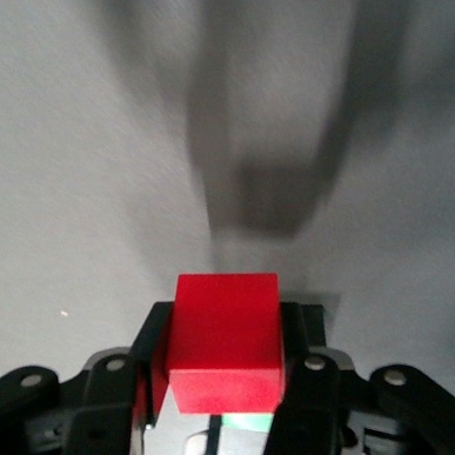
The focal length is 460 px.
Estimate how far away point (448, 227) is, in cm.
19.2
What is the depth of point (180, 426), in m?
0.35
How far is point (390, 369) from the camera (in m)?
0.11
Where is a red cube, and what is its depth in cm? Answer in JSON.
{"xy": [226, 340], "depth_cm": 13.9}
